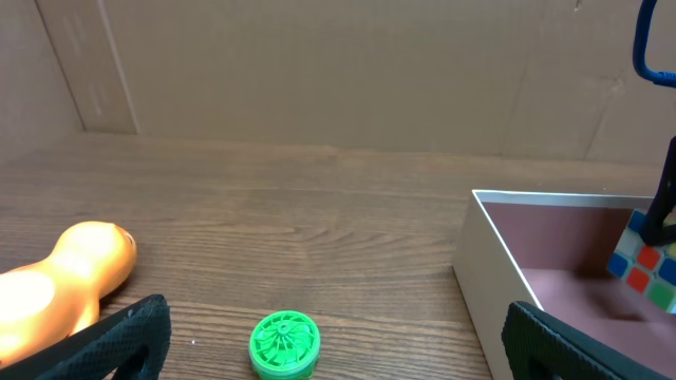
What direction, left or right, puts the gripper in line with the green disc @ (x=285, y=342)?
Left
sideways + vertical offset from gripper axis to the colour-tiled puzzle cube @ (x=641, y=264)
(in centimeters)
Right 24.2 cm / down 10.1 cm
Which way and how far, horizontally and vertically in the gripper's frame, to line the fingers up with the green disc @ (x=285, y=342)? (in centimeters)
Left 3.8 cm / down 13.1 cm
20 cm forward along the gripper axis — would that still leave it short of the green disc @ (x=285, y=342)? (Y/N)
N
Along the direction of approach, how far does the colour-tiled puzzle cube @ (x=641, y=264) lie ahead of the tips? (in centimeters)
14.9 cm
